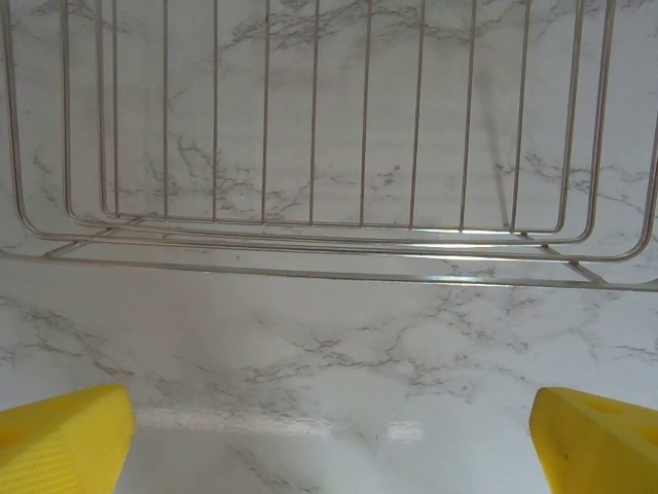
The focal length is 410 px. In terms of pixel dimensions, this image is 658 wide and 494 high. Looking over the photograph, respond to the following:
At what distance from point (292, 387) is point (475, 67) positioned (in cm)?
24.4

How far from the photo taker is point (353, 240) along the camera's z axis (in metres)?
0.270

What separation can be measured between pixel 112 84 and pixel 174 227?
0.337ft

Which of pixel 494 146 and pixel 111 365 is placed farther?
pixel 111 365

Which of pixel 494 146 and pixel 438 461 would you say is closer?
pixel 494 146

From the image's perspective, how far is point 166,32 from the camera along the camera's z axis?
0.262m

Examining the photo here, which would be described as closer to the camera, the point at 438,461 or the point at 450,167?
the point at 450,167

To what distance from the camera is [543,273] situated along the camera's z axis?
0.878 feet

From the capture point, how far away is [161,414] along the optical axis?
0.288 metres

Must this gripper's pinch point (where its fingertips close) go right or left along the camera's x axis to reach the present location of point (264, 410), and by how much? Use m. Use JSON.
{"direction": "left", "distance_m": 0.046}

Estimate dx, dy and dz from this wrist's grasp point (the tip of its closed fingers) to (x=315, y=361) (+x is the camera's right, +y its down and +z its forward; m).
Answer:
(-0.010, 0.041, 0.186)

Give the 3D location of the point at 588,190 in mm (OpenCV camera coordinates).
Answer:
(169, -39, 260)

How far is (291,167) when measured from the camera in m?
0.267

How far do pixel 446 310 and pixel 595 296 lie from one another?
0.325 ft

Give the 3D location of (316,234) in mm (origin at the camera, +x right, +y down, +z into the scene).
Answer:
(-8, -11, 271)

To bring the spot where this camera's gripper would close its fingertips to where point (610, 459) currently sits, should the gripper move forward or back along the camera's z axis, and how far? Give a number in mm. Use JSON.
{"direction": "back", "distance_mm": 24}

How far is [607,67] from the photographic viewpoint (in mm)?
251

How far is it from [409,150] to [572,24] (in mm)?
126

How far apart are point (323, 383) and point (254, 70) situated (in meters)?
0.215

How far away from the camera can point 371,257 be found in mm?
271

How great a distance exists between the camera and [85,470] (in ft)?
0.256

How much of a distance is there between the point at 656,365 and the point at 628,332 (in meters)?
0.030

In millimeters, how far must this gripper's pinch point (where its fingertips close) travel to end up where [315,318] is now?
184

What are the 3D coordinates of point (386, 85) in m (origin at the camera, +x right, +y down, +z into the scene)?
(0.037, -0.106, 0.259)

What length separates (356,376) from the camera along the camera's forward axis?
0.279 metres
